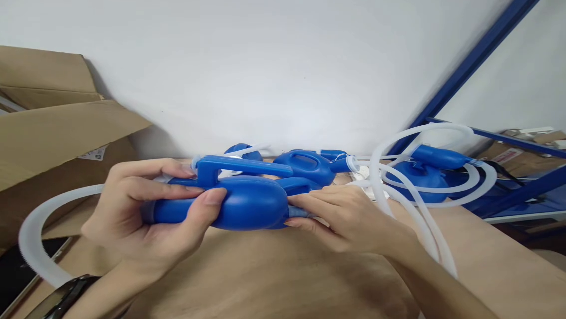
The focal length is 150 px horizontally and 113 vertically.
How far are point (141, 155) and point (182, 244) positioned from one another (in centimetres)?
61.4

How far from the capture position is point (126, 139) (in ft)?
1.58

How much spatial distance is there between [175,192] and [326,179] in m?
0.40

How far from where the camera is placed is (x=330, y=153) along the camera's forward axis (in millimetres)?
618

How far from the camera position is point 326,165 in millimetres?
450

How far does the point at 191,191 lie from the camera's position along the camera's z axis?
0.12m

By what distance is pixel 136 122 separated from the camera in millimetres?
419

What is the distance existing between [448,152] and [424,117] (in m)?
0.26

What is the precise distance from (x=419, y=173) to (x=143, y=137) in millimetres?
913

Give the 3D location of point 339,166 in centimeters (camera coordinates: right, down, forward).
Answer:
(16.6, 2.8, 45.8)

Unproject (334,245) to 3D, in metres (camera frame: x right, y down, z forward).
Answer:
(0.051, 0.113, 0.153)

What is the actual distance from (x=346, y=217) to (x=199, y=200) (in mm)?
127

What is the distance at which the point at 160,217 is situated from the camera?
11.9 cm

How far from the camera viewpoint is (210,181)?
12.7cm

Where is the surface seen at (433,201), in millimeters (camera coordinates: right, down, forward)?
(430, 157, 450)

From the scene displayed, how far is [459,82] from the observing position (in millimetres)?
507

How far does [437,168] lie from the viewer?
1.514 ft
